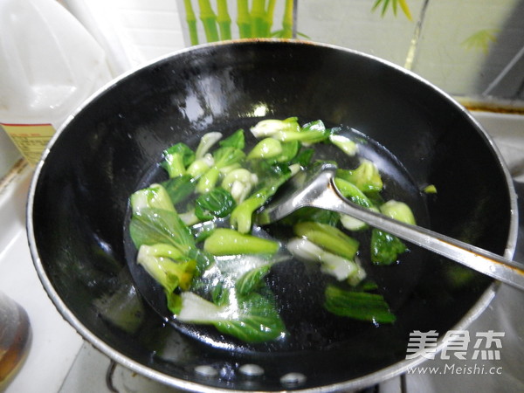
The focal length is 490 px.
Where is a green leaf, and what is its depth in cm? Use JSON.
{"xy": [236, 314], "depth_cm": 30.5}
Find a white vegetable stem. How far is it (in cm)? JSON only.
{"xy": [325, 259], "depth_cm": 32.8}
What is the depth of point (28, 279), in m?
0.382
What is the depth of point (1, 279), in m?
0.380
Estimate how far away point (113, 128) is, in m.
0.360
